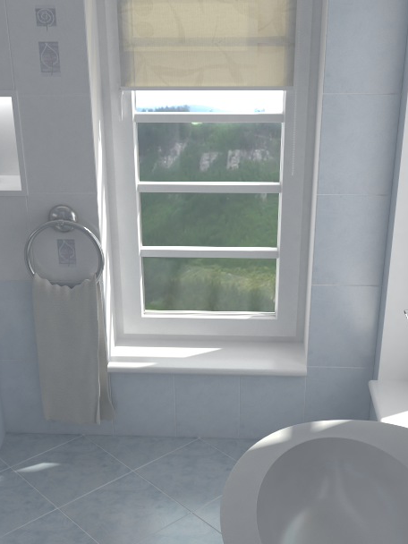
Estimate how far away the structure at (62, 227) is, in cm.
284.2
